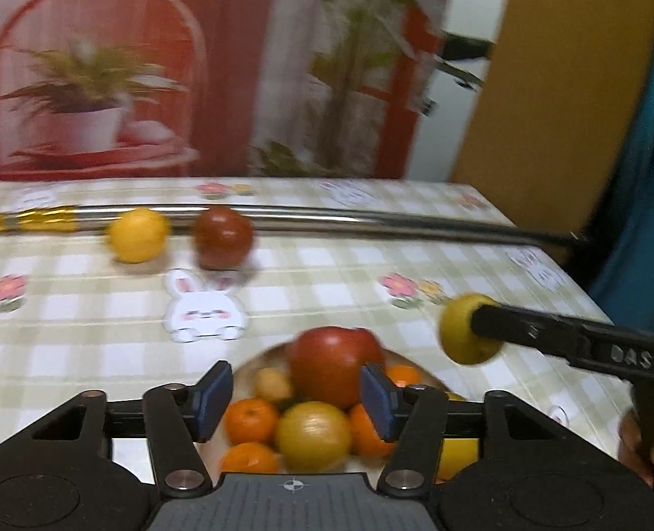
Quick one: point (142, 157) nearer the lens than point (241, 206)? Answer in JSON.

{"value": false}

Give an estimate of the distance between point (130, 154) and point (498, 349). (in cm) Answer in JSON.

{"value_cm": 68.6}

I'd like to know the distance between point (583, 90) and point (544, 50). (in cm) Answer in JSON.

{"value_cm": 10.4}

